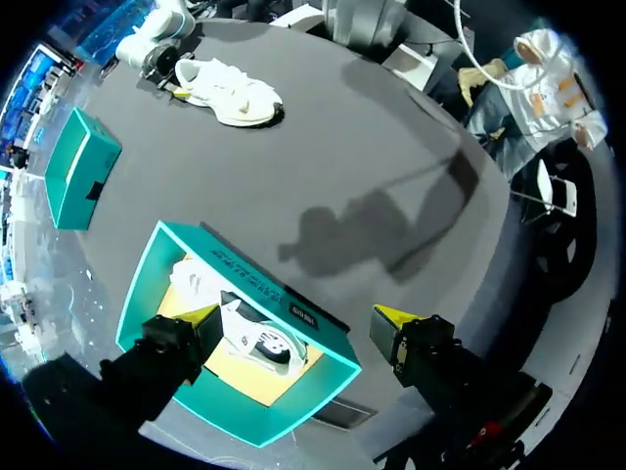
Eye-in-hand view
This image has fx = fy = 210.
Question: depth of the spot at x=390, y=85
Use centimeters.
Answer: 40.1 centimeters

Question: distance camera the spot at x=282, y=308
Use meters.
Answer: 0.291 meters

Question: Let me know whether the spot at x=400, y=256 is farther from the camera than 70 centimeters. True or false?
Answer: false

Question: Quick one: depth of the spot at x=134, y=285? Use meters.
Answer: 0.248 meters

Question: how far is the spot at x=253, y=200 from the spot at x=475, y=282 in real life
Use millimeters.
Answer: 581 millimeters

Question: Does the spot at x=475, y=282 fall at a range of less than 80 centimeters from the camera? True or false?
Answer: true

